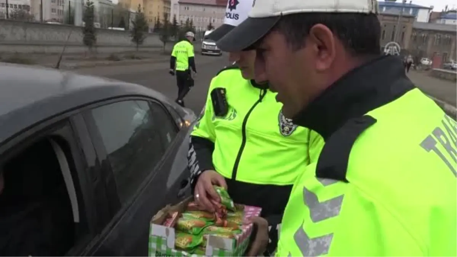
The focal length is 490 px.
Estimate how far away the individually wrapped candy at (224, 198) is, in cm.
190.2
